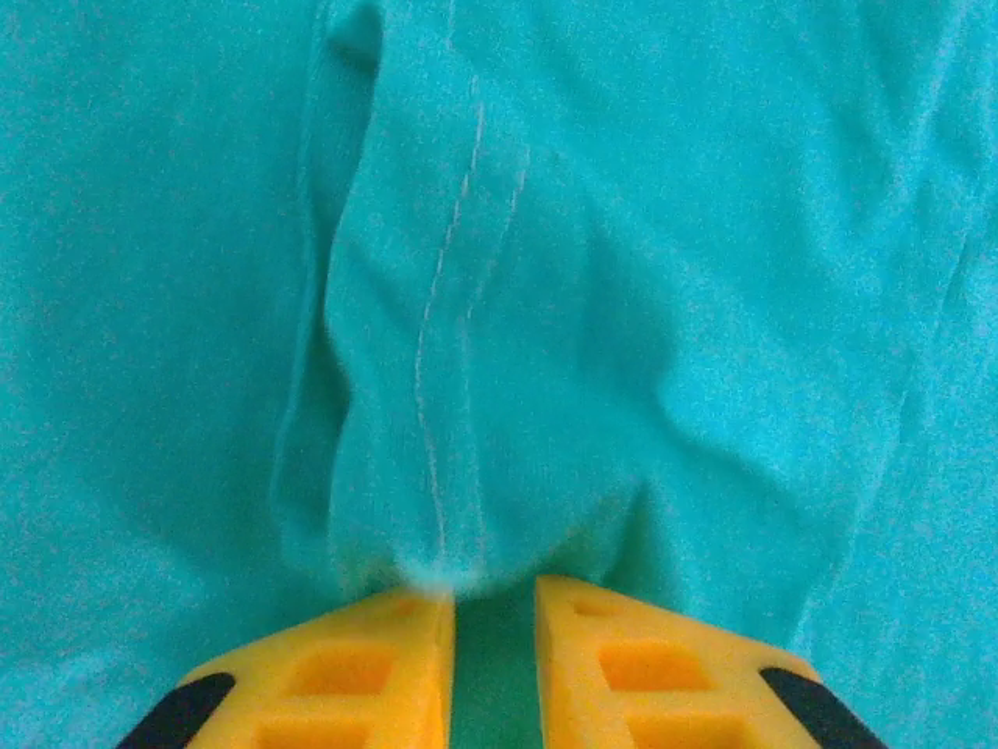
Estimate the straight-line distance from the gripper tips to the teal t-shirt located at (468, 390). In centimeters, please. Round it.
3
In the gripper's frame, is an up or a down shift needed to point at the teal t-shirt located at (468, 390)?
up
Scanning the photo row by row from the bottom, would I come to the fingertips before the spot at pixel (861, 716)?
no
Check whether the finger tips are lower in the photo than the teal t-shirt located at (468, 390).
yes
